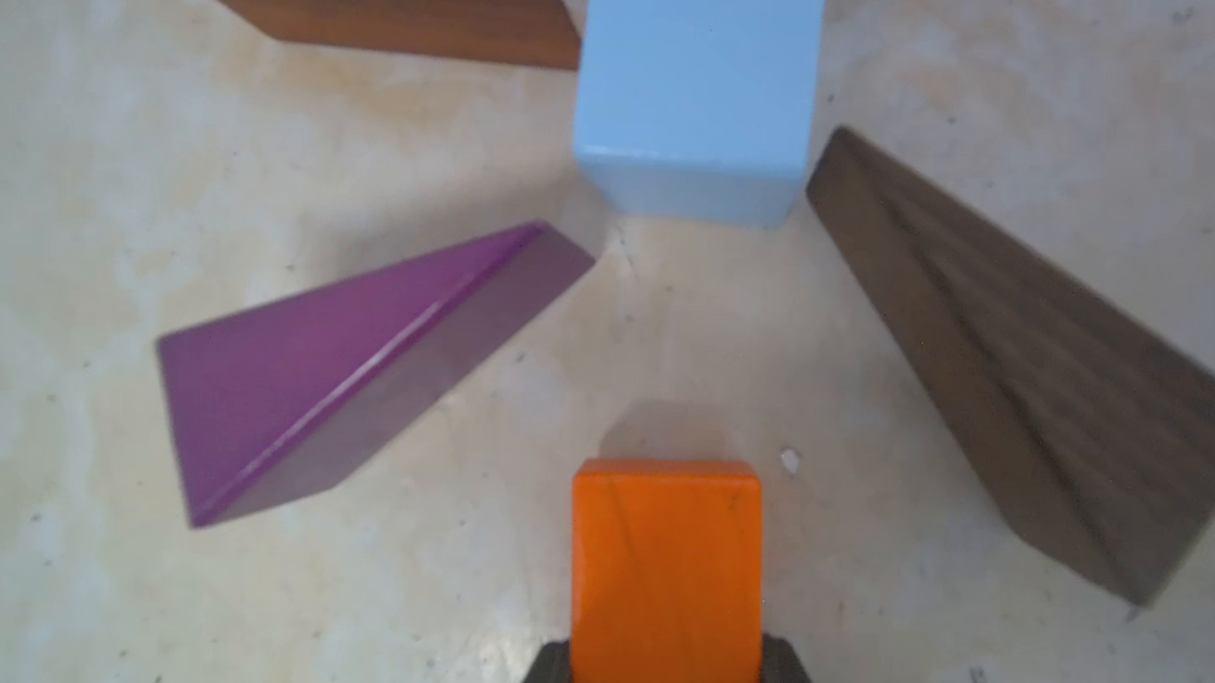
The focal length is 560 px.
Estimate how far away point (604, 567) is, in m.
0.082
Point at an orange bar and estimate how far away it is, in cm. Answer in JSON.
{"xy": [667, 558], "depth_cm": 8.2}
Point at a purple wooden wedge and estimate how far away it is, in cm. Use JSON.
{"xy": [296, 381], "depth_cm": 7.8}
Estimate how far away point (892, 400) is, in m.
0.094
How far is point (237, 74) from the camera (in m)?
0.111
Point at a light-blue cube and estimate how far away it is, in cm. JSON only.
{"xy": [706, 11], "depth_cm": 7.3}
